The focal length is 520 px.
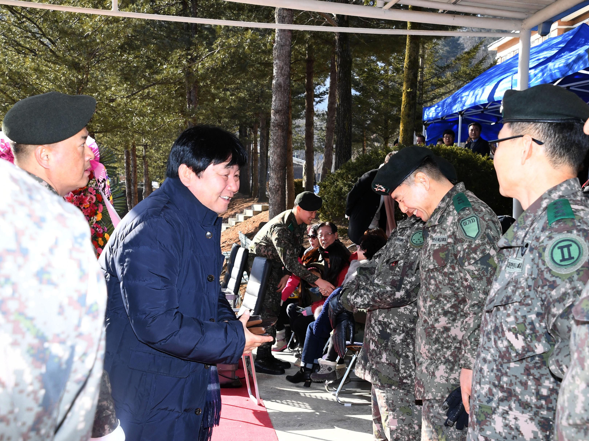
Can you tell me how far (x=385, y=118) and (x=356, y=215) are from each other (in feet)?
85.9

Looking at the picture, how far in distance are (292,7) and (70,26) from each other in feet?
37.2

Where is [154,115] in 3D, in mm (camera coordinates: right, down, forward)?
(-4530, -3410, 16837)

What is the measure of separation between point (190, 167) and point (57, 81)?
12447mm

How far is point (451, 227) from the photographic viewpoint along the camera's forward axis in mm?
2331

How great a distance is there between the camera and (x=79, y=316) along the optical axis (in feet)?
1.79

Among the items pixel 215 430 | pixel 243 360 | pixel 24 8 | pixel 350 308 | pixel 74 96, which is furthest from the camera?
pixel 24 8

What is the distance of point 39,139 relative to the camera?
5.91 ft

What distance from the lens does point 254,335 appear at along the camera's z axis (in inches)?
77.0

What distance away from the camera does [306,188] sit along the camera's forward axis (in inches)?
763

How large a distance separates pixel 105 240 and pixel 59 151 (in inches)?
77.0

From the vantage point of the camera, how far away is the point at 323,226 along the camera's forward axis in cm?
596

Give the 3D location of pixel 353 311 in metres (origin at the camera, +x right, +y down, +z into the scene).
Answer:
(0.35, 0.53, 3.02)

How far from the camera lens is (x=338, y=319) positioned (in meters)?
4.83

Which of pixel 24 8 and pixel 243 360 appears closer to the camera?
pixel 243 360

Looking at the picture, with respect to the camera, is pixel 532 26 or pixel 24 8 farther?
pixel 24 8

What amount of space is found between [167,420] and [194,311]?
39cm

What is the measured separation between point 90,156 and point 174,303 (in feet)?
2.56

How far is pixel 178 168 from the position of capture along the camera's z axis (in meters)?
2.04

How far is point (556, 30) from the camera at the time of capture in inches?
1091

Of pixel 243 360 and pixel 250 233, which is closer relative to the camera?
pixel 243 360

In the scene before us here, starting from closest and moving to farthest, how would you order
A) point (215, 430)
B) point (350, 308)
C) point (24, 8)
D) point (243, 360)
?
point (350, 308)
point (215, 430)
point (243, 360)
point (24, 8)

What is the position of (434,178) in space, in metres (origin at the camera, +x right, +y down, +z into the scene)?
(0.69, -0.21, 2.54)
